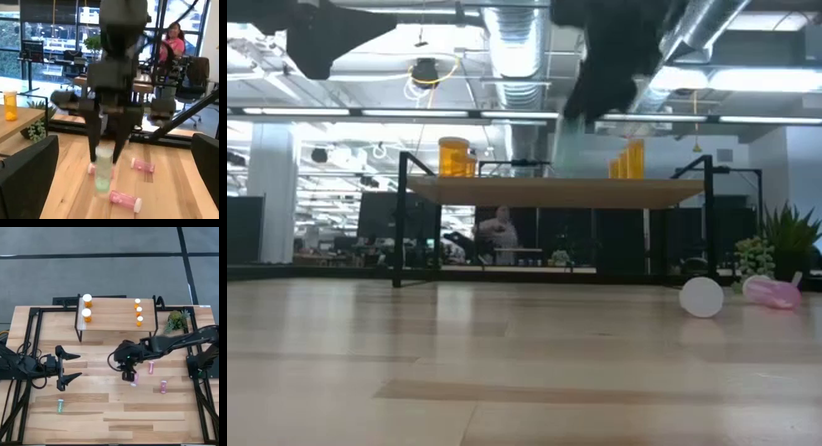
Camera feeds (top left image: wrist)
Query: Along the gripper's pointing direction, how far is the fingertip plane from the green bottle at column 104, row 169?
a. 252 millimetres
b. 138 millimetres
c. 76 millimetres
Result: b
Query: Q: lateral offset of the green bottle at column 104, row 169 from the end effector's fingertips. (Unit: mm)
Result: left 14 millimetres
